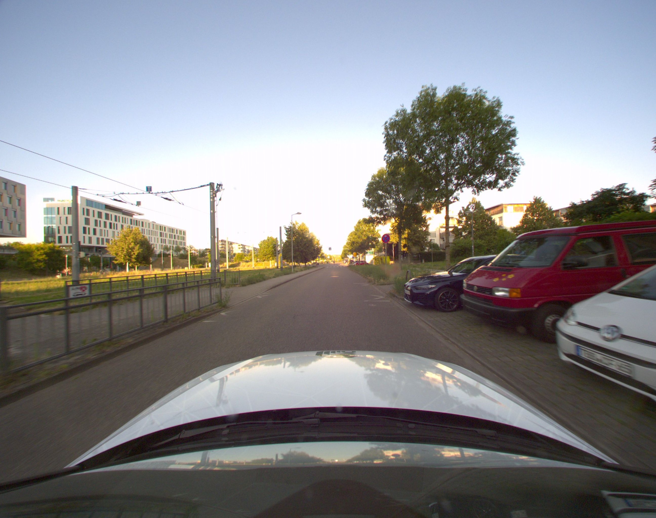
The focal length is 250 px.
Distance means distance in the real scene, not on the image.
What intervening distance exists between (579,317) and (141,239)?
69366 millimetres

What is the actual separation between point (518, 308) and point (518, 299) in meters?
0.15

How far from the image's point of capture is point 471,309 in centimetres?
502

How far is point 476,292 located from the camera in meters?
4.92

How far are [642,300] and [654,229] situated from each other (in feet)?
9.32

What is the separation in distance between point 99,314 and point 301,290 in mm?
7545

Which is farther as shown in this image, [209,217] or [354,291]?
[209,217]

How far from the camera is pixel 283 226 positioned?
44299 mm

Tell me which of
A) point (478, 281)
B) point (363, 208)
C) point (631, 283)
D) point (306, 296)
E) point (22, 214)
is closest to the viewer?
point (631, 283)

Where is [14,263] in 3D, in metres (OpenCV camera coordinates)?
(-61.96, 1.22, 47.72)

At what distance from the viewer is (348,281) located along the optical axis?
57.7 feet

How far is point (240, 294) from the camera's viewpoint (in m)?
11.8

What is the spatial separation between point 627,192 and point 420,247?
28.7 meters

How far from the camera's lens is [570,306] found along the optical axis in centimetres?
316

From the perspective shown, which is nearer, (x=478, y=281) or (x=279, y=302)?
(x=478, y=281)

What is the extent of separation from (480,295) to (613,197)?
688 inches

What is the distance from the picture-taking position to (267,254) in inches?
2587

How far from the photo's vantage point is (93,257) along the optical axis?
7294 cm

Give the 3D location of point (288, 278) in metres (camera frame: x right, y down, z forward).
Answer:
(-3.59, 1.73, 20.04)

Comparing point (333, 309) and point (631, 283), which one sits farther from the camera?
point (333, 309)

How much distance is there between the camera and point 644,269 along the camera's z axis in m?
3.17

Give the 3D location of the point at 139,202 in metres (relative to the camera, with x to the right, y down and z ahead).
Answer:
(-13.49, -3.80, 17.13)

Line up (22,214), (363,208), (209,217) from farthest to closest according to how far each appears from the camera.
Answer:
(22,214) → (363,208) → (209,217)
